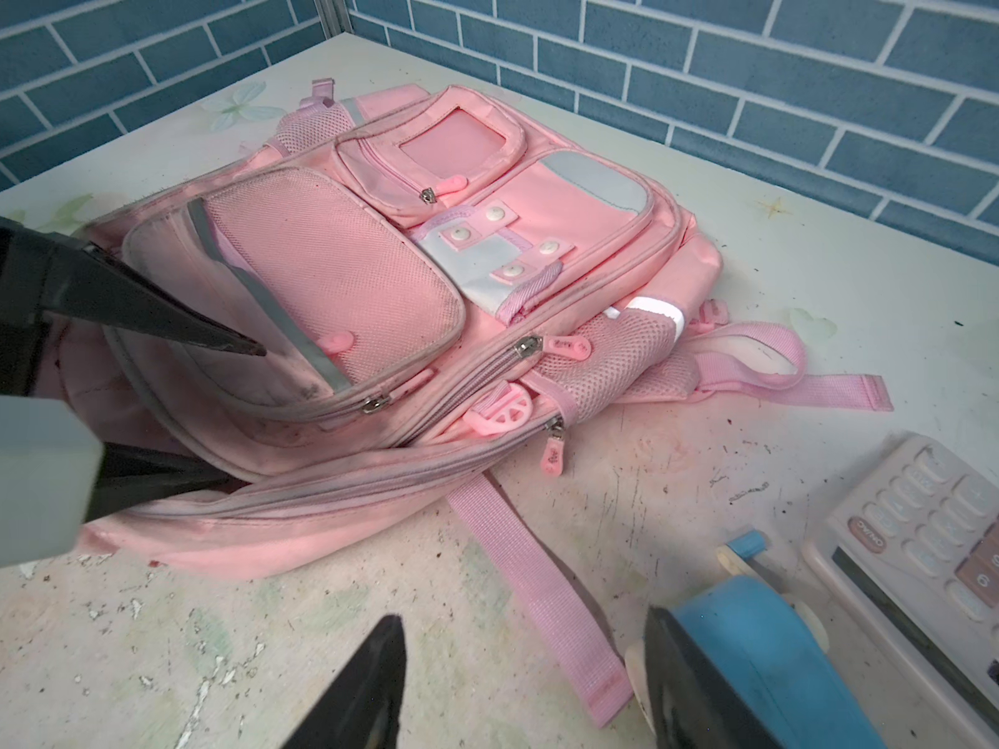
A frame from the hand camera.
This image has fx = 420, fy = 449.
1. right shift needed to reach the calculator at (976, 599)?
Yes
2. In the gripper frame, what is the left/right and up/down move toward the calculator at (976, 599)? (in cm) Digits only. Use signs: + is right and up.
[22.3, -8.7]
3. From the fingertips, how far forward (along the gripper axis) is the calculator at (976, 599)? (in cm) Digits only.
7.5
